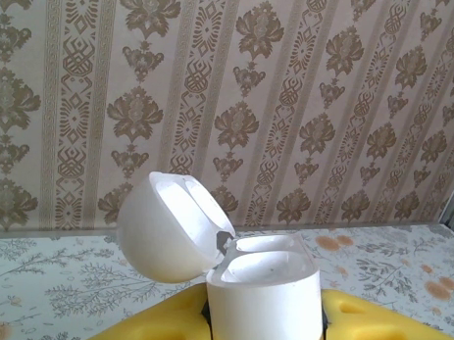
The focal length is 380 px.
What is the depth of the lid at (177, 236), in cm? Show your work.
Actual span ≈ 2.1 cm
Edge pixels: (135, 187), (206, 270)
Span in the image = √((206 − 135)² + (270 − 187)²) = 109 px
Distance = focal length × actual span ÷ span in the image = 380 × 2.1 ÷ 109 = 7.3 cm
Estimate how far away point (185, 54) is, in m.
0.479
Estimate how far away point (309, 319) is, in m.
0.070
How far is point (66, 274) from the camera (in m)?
0.426
